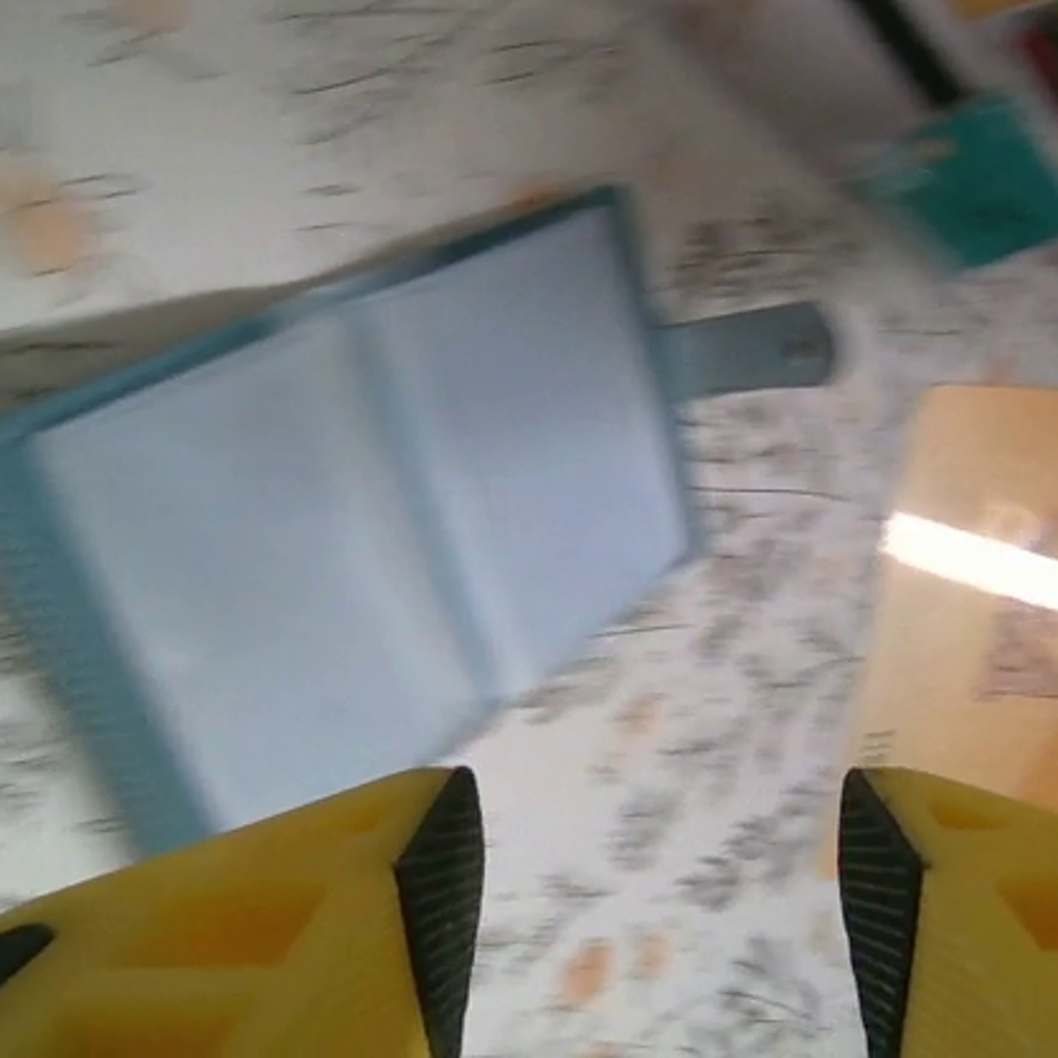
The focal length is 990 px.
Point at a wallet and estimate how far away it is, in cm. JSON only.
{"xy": [305, 539], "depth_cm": 18.1}
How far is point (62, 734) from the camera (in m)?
0.17
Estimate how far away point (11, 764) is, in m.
0.16
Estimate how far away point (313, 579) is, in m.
0.18
